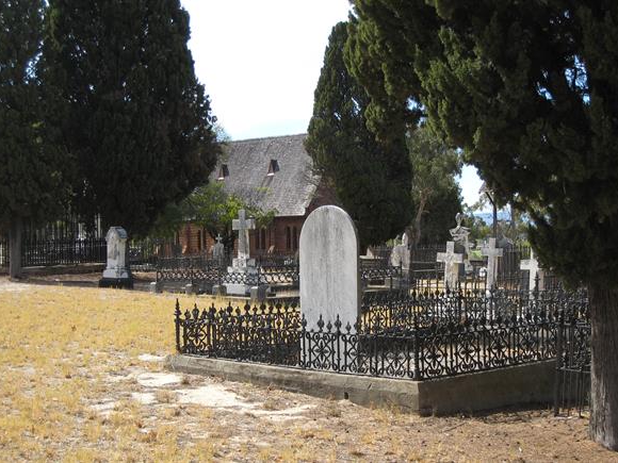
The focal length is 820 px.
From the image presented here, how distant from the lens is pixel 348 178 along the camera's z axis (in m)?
38.1

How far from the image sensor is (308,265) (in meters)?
12.0

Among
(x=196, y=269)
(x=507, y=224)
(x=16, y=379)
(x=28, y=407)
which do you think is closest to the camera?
(x=28, y=407)

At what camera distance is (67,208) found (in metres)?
35.2

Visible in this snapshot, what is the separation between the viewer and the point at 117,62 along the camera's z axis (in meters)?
34.9

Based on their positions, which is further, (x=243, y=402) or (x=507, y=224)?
(x=507, y=224)

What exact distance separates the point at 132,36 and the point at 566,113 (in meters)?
30.0

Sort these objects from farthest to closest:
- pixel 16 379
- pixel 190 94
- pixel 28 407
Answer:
1. pixel 190 94
2. pixel 16 379
3. pixel 28 407

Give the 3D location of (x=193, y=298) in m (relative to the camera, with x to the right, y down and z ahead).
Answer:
(-3.21, 1.86, 22.91)

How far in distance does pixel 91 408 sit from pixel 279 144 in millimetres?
49058

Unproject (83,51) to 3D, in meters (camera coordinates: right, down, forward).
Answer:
(-9.59, -7.66, 35.18)

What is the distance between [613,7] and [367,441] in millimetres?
4744

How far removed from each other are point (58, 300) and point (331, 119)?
2065 cm

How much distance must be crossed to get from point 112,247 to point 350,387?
20.3 m

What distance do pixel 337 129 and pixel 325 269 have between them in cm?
2807

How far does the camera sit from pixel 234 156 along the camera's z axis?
59.9 meters

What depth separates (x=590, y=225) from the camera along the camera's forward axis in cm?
786

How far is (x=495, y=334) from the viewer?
10.7 meters

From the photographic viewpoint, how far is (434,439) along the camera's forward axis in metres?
8.59

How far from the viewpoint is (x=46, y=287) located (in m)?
26.1

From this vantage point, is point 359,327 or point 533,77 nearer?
point 533,77

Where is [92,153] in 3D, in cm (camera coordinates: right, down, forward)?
(-900, -323, 3433)

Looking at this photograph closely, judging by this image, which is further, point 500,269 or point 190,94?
point 190,94
